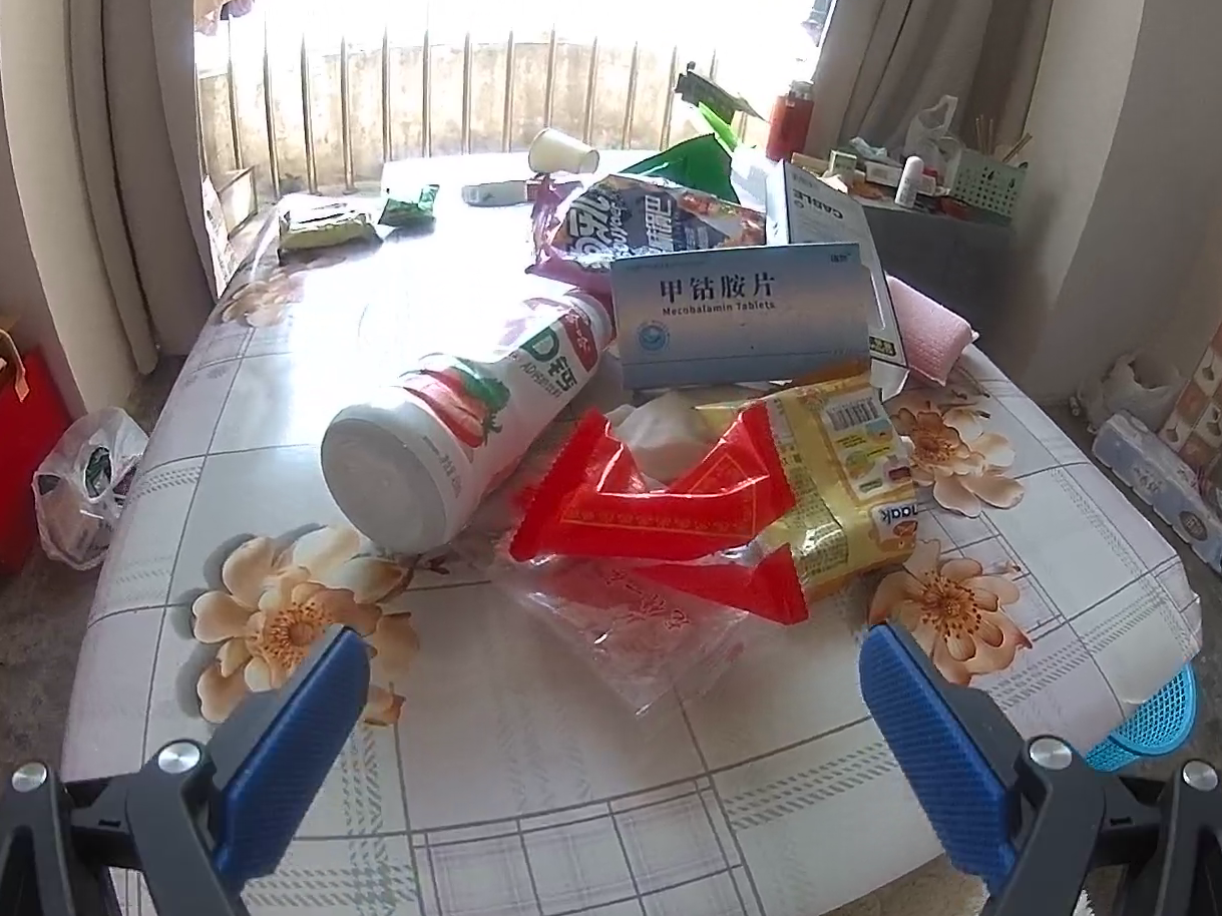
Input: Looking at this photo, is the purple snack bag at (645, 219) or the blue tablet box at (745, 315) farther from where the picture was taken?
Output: purple snack bag
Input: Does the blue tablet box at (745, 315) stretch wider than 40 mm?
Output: Yes.
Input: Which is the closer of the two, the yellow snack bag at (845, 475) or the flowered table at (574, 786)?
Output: flowered table
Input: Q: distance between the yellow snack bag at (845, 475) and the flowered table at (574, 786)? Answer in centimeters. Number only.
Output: 17.4
